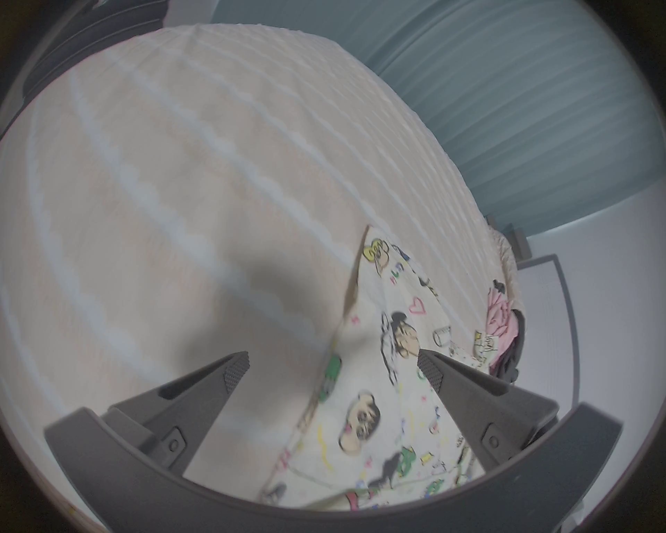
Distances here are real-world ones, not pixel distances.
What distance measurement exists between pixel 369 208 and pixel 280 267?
0.442 ft

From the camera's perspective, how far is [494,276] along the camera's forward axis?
0.64 m

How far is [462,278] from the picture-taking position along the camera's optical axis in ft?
1.15

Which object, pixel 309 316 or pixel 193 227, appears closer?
pixel 193 227

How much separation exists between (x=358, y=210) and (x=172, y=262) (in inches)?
7.00

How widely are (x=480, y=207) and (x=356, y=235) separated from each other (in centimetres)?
160.0

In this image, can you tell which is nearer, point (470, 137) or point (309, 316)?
point (309, 316)

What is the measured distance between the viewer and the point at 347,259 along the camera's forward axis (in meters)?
0.17

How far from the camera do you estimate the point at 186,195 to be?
0.10 meters

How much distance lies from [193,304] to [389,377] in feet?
0.58

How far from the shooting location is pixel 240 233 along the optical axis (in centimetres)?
11.9

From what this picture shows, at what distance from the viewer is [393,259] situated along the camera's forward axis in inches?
8.05

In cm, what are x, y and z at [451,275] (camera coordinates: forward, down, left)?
(31.2, 1.7, -23.2)

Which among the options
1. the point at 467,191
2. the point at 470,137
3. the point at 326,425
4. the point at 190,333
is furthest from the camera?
the point at 470,137

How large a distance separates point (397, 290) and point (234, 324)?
0.16 m

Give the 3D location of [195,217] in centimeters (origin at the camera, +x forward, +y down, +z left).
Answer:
(10.3, -3.3, 9.3)

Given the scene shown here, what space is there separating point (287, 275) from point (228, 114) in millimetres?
175

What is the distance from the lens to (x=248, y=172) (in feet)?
0.43

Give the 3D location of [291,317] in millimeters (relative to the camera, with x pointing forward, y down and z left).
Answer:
(125, 37, 29)

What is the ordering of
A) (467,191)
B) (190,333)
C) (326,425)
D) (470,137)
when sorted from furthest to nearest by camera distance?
(470,137) → (467,191) → (326,425) → (190,333)

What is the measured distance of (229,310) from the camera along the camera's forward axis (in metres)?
0.10

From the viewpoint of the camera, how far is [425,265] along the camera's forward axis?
255mm
